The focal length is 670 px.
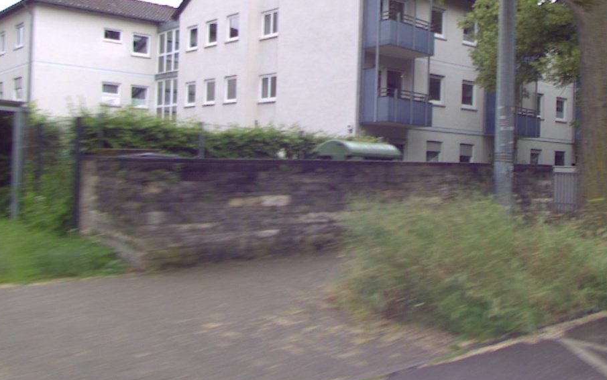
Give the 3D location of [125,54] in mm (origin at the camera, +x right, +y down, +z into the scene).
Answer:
(-9633, -7077, 35960)

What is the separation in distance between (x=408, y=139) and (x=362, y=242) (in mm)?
21041

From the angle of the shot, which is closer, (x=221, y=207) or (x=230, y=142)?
(x=221, y=207)

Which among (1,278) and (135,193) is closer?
(1,278)

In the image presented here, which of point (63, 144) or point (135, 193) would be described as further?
point (63, 144)

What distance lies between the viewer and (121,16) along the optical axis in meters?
35.7

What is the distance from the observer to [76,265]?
809cm

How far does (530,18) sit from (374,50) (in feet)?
28.1

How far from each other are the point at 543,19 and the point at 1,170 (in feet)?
46.6

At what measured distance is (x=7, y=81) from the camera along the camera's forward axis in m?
36.4

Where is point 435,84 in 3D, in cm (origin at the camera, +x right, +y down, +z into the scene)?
(615, -474, 3060)

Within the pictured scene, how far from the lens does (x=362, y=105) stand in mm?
25140

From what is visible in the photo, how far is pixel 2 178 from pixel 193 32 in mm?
25689

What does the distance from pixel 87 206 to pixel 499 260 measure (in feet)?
20.6

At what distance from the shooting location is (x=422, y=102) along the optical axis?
2566cm

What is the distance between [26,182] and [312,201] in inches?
253

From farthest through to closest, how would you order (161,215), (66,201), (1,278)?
(66,201), (161,215), (1,278)

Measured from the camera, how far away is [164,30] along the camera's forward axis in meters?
36.4

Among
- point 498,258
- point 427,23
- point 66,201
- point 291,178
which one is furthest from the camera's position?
point 427,23

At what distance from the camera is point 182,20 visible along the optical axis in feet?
113

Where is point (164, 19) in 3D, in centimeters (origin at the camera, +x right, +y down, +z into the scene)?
(-769, -907, 3664)

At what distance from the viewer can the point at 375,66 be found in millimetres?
24656

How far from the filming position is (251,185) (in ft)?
30.3
